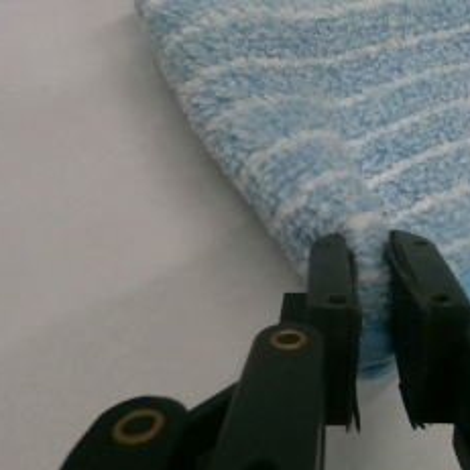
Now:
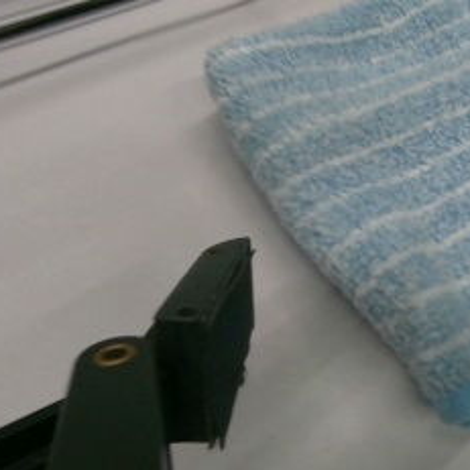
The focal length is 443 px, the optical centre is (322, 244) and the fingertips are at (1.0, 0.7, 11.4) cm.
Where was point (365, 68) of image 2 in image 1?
out of view
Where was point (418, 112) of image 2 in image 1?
[362, 34]
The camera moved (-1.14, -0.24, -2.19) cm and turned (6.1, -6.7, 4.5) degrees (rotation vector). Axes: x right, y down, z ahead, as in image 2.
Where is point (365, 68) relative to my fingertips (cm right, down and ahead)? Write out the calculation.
Match in image 1: out of view, so can't triangulate
Depth ≈ 16.3 cm
Right of the camera = (x - centre x) · depth / focal length = (365 - 322) · 16.3 / 443 = 1.6 cm
Down from the camera = (y - centre y) · depth / focal length = (68 - 244) · 16.3 / 443 = -6.5 cm
Offset = (right, down, depth) - fingertips = (1.6, -6.5, 16.3) - (1.0, 0.7, 11.4) = (0.6, -7.2, 4.9) cm
Between the fingers? no
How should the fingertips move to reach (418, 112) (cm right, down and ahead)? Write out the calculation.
Match in image 1: (362, 34)
Lens distortion: small
With the camera's turn undone = (362, 34) rotated by (-6.1, 6.7, -4.5) degrees = (398, 82)
Parallax in y = 82 - 112 = -30 px
Pixels from centre = 82 - 244 = -162 px
Depth = (focal length · move down - pixels from centre · move ahead) / parallax = (443 · (-0.24) - (-162) · (-2.19)) / (-30) = (-106.32 - 354.78) / (-30) = -461.1 / (-30) = 15.4 cm
Right of the camera = (x - centre x) · depth / focal length = (418 - 322) · 15.4 / 443 = 3.3 cm
Down from the camera = (y - centre y) · depth / focal length = (112 - 244) · 15.4 / 443 = -4.6 cm
Offset = (right, down, depth) - fingertips = (3.3, -4.6, 15.4) - (1.0, 0.7, 11.4) = (2.3, -5.3, 4.0) cm
Between the fingers? no
